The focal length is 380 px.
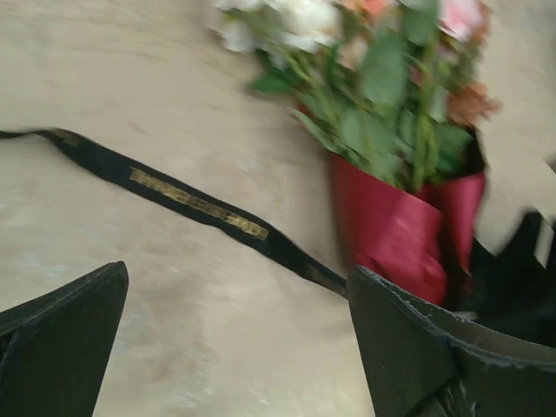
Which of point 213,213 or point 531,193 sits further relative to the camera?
point 531,193

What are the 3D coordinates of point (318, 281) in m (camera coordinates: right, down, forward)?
(0.034, 0.064, 0.328)

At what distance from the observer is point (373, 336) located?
0.116 meters

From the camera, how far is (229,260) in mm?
301

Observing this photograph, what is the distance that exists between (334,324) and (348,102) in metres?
0.192

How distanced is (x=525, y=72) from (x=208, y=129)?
44.9cm

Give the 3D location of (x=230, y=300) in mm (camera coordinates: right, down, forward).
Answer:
(-38, 72, 294)

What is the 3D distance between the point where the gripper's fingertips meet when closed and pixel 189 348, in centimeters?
15.8

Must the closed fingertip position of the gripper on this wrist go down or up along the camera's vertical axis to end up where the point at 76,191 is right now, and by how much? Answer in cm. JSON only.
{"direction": "up", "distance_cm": 3.7}

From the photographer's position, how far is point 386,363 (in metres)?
0.105

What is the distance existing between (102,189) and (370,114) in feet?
0.757

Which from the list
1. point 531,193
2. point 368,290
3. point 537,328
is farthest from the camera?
point 531,193

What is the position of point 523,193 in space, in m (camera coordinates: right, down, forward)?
(0.291, -0.018, 0.461)

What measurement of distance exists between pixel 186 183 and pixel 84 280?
0.189m

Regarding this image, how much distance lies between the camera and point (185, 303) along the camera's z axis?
280 millimetres

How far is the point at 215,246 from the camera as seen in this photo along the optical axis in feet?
0.978

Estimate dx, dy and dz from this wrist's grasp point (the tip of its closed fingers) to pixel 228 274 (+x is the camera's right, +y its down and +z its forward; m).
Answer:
(-0.024, 0.028, 0.150)

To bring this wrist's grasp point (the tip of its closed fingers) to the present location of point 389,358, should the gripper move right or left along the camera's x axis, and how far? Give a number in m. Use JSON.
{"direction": "right", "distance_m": 0.047}

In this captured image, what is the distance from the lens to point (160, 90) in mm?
306

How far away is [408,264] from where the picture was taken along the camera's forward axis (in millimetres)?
279

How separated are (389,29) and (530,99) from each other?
30.0 cm

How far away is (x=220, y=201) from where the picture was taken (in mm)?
305

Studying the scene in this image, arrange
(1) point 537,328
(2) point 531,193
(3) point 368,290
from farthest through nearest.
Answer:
1. (2) point 531,193
2. (1) point 537,328
3. (3) point 368,290

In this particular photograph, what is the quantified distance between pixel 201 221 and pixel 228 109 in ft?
0.339

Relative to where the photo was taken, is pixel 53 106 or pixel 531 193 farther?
pixel 531 193

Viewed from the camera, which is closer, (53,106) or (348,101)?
(53,106)

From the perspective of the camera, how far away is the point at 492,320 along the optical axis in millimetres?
307
